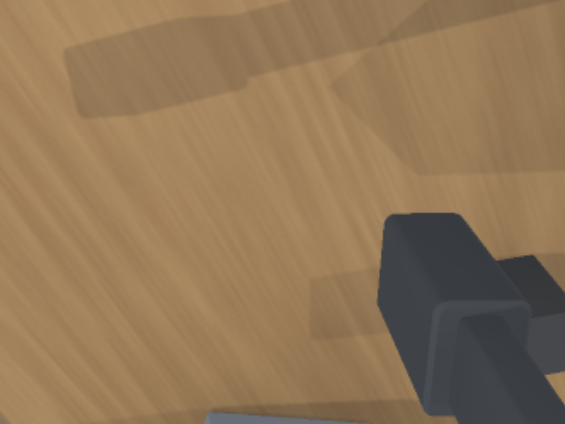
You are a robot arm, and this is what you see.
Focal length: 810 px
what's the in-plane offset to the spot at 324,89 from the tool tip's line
To center the spot at 324,89 on the tool axis, the gripper moves 1.5 in to the right and 0.2 in up.

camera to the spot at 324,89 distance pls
From where the picture was taken, the spot at 324,89 is about 6.0 in away.

